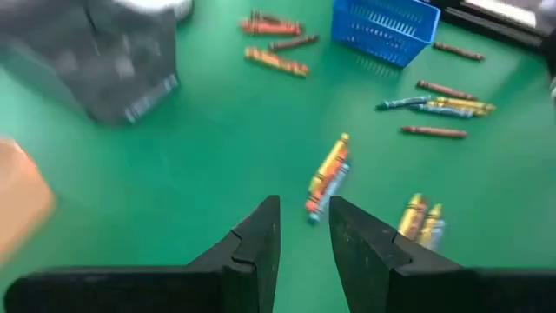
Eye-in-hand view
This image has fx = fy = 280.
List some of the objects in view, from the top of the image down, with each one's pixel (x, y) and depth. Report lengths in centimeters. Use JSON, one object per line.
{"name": "brown crayon", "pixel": [255, 14], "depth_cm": 45.5}
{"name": "orange object", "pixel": [248, 26], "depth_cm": 43.3}
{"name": "blue plastic basket", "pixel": [394, 31], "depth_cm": 39.3}
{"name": "brown crayon", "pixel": [299, 41], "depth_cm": 42.8}
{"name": "brown crayon", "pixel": [440, 46], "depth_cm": 48.1}
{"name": "orange object", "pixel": [252, 53], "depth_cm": 39.6}
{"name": "brown crayon", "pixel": [436, 88], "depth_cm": 41.6}
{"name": "blue crayon", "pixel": [419, 100], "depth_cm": 39.3}
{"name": "yellow crayon", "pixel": [455, 103], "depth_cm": 40.2}
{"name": "blue crayon", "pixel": [440, 110], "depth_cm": 38.9}
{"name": "yellow crayon", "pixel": [478, 112], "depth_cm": 40.0}
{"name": "brown crayon", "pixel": [416, 129], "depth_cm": 36.3}
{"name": "yellow crayon", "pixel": [316, 183], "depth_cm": 29.7}
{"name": "blue crayon", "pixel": [333, 187], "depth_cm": 29.7}
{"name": "orange object", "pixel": [26, 200], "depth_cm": 22.2}
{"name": "orange object", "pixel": [312, 204], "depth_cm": 28.2}
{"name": "yellow crayon", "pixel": [410, 223], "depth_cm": 28.7}
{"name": "blue crayon", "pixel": [437, 232], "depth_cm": 28.6}
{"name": "yellow crayon", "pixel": [424, 238], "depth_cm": 28.1}

